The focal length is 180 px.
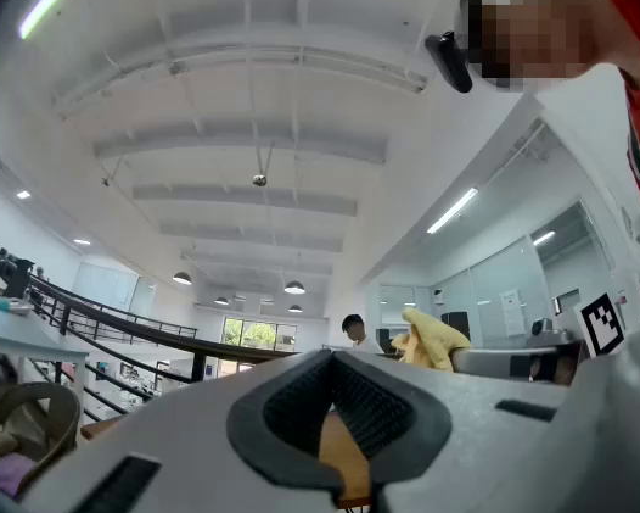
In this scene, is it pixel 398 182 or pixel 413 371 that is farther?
pixel 398 182

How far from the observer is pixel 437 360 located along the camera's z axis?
0.141 metres

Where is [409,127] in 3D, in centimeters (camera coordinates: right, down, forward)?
(110.8, -164.6, 190.8)

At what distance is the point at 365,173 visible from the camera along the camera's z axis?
310.6 cm

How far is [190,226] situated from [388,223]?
503.1 cm

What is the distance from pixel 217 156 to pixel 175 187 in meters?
1.496

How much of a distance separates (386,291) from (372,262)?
56.08 inches

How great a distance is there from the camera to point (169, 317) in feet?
16.217

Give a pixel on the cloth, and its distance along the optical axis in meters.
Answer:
(433, 336), 0.153 meters

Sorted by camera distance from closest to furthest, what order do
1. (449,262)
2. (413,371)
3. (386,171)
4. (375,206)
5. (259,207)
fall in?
(413,371)
(386,171)
(375,206)
(449,262)
(259,207)

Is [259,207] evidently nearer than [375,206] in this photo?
No

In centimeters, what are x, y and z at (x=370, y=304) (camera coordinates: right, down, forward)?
(106.3, 100.6, 372.1)

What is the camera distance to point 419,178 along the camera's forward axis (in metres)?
1.737

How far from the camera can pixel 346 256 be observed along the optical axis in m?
4.567

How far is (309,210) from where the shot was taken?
383.0cm

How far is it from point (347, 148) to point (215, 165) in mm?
2331

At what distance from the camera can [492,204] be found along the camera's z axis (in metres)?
2.202

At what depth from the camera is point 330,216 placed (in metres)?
4.165
